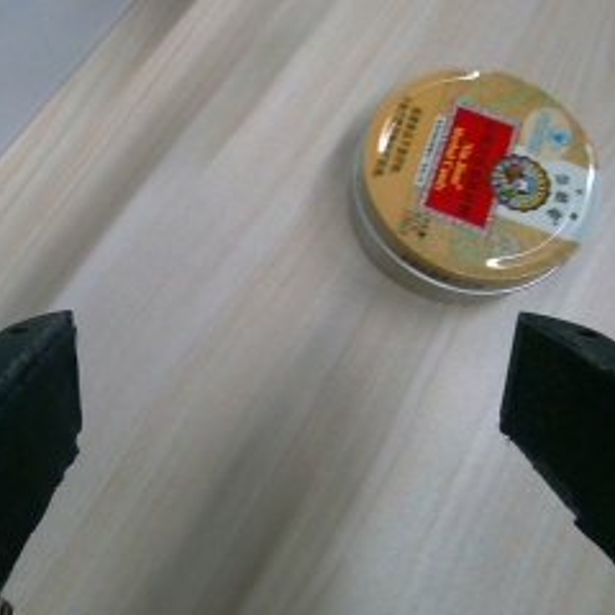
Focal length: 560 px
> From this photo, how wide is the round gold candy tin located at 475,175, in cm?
7.0 centimetres.
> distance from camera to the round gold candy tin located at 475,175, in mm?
161 millimetres.
